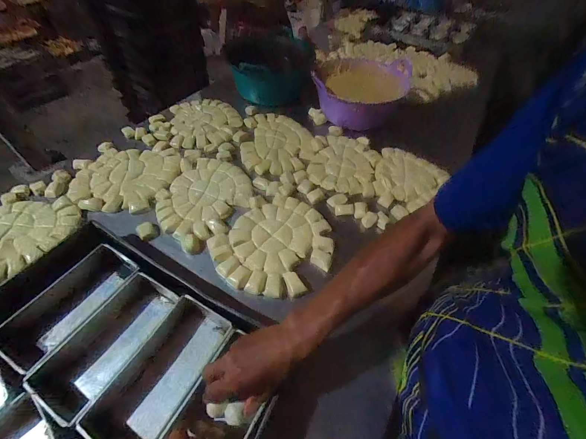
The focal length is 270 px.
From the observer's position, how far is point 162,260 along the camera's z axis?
1.776 ft

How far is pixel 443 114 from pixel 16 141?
5.969 ft

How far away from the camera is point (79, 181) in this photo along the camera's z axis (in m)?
0.627

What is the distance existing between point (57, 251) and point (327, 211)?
513 mm

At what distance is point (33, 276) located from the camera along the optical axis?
17.50 inches

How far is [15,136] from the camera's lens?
1.209 metres

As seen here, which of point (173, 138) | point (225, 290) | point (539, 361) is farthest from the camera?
point (173, 138)

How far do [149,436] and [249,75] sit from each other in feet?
2.763

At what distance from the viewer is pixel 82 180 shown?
629mm

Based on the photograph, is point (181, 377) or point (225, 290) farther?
point (225, 290)

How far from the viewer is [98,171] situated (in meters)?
0.651

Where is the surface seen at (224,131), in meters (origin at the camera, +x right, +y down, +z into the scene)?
(-0.195, -0.251, 0.779)

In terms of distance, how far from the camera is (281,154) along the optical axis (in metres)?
0.754

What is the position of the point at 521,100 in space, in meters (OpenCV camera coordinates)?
(0.872, -0.453, 1.048)

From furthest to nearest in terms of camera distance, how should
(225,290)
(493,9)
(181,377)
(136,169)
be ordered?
(493,9) > (136,169) > (225,290) > (181,377)

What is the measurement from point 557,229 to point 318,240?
15.59 inches

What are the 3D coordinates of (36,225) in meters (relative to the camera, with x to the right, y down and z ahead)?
(-0.514, 0.012, 0.551)

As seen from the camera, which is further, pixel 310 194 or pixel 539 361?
pixel 310 194

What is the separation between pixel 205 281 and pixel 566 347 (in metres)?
0.484

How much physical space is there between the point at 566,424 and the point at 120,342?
53.3cm

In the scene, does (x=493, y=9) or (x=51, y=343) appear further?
(x=493, y=9)

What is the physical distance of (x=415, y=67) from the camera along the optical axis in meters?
1.142

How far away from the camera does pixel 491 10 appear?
3.939 feet
